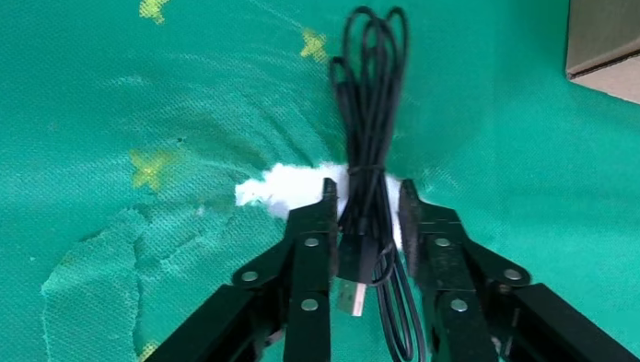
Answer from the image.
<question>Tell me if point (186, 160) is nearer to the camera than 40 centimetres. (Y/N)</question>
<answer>Y</answer>
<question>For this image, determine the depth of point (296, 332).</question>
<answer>7.9 centimetres</answer>
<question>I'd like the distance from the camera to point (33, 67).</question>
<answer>16.3 centimetres</answer>
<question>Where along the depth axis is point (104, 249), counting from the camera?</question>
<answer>16.4 centimetres</answer>
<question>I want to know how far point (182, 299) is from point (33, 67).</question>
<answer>10.9 centimetres</answer>
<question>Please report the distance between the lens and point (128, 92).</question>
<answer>17.0 centimetres</answer>
